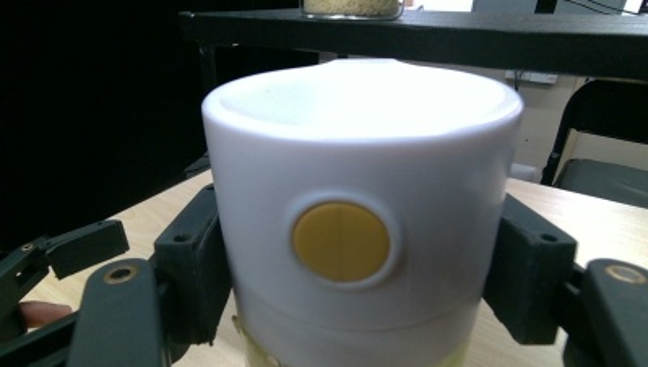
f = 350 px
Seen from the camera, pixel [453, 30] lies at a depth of 15.0 cm.
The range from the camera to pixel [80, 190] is 106.0 cm.
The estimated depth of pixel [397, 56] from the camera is 16.7 cm.
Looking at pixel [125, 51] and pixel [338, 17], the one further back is pixel [125, 51].
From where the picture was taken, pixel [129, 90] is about 112.7 cm away.
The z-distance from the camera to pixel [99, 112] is 105.9 cm.
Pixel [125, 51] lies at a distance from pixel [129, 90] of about 12.0 cm.
